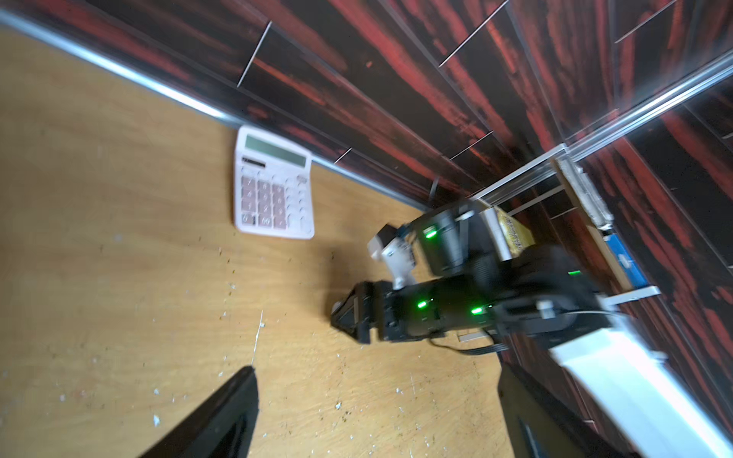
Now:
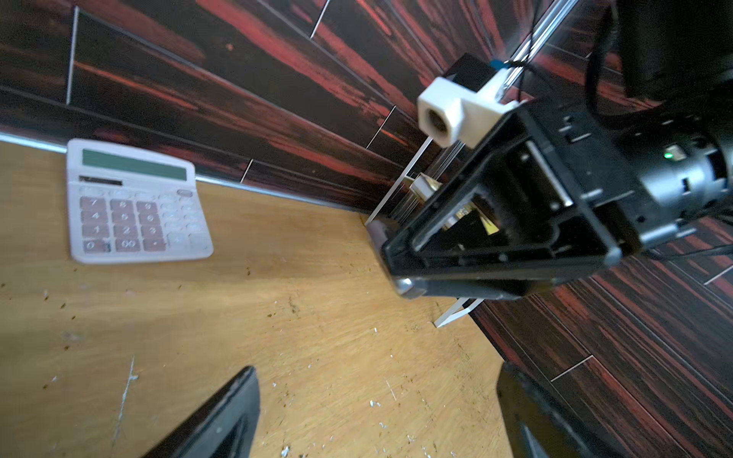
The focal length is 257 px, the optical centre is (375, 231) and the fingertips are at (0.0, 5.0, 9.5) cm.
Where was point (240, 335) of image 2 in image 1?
[321, 310]
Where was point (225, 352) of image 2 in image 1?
[311, 321]
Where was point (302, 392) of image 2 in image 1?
[354, 367]
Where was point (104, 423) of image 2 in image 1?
[247, 351]
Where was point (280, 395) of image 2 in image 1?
[340, 364]
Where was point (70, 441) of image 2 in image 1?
[232, 357]
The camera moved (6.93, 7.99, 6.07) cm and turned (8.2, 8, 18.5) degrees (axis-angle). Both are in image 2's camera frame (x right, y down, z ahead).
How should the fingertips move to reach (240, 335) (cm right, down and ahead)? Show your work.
Same point in image 1: (321, 310)
Lens distortion: small
Without the rotation = (321, 310) rotated by (-8.2, -8, -18.5) degrees = (316, 376)
Parallax in x = 316 - 240 = 76 px
Pixels from centre = 316 - 375 = -59 px
Depth = (focal length * move right - pixels from centre * move ahead) / parallax = (257 * 6.93 - (-59) * 6.07) / 76 = (1781.01 - (-358.13)) / 76 = 2139.14 / 76 = 28.1 cm
Right of the camera: about -14.8 cm
Down from the camera: about 10.7 cm
From the fingertips = (right, down, depth) - fingertips = (-14.8, 10.7, 28.1) - (0.0, 5.0, 9.5) = (-14.8, 5.7, 18.6) cm
Is that point where the fingertips would close? no
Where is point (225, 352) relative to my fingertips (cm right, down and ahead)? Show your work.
Same point in image 1: (311, 321)
Lens distortion: small
Without the rotation = (311, 321) rotated by (-8.2, -8, -18.5) degrees = (308, 393)
Parallax in x = 308 - 225 = 83 px
Pixels from centre = 308 - 375 = -67 px
Depth = (focal length * move right - pixels from centre * move ahead) / parallax = (257 * 6.93 - (-67) * 6.07) / 83 = (1781.01 - (-406.69)) / 83 = 2187.7 / 83 = 26.4 cm
Right of the camera: about -15.5 cm
Down from the camera: about 11.7 cm
From the fingertips = (right, down, depth) - fingertips = (-15.5, 11.7, 26.4) - (0.0, 5.0, 9.5) = (-15.5, 6.7, 16.9) cm
Is that point where the fingertips would close? no
